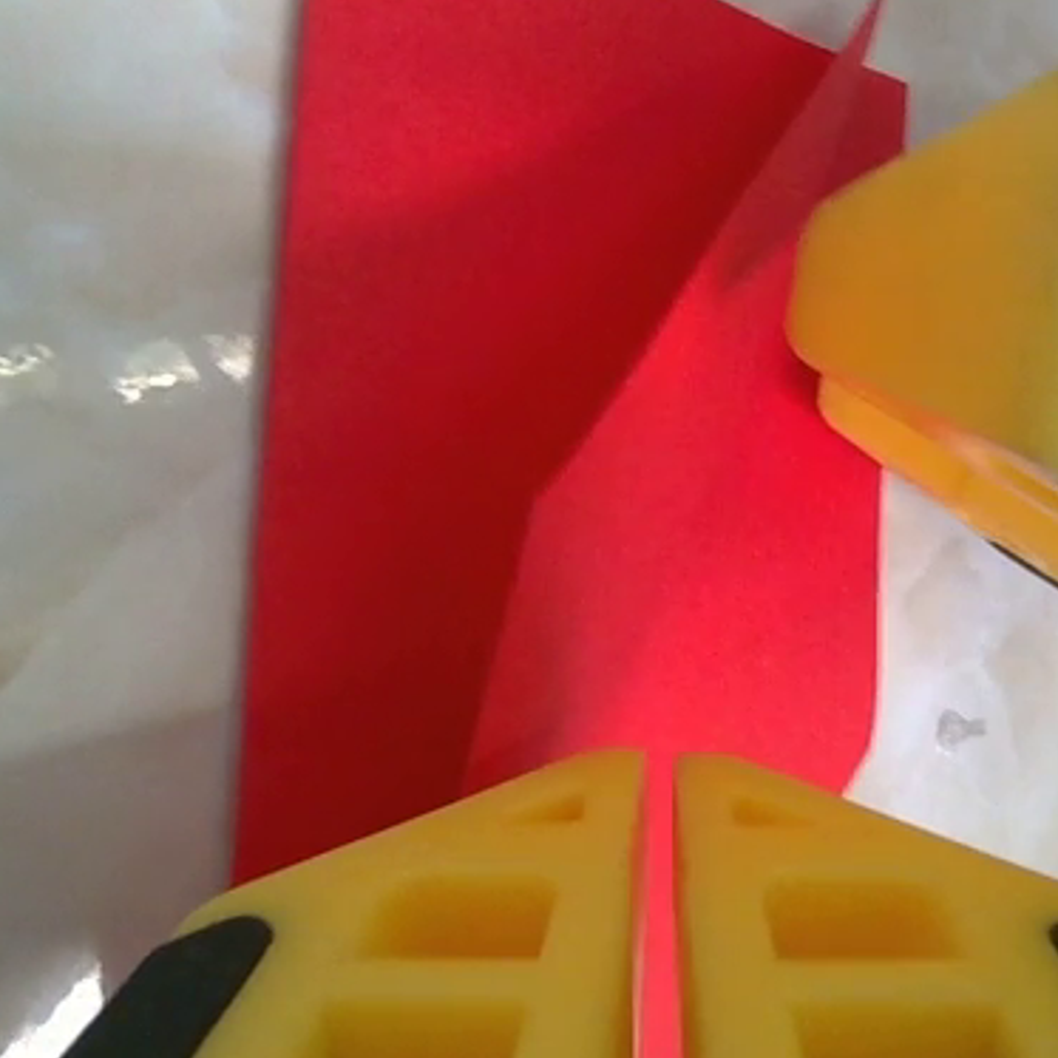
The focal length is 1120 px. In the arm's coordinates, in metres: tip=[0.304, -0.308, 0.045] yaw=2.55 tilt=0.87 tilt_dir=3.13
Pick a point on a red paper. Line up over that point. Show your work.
Red paper: pixel (568, 517)
Where the gripper would land: (455, 723)
Error right in the image: about 0.014 m
Error up in the image: about 0.020 m
Image right, in the arm's axes = (cos(yaw), sin(yaw)) = (cos(2.55), sin(2.55)) = (-0.830, 0.558)
Image up, in the arm's axes = (-sin(yaw), cos(yaw)) = (-0.558, -0.830)
Move = error right * image right + error up * image up = 0.014 * (-0.830, 0.558) + 0.020 * (-0.558, -0.830) = (-0.023, -0.009) m
Goal = tip + move = (0.304, -0.308) + (-0.023, -0.009) = (0.281, -0.317) m
Distance to move = sqrt((-0.023)^2 + (-0.009)^2) = 0.025 m
Lined up before the move (within 0.02 m)? 0.025 >= 0.02, so no
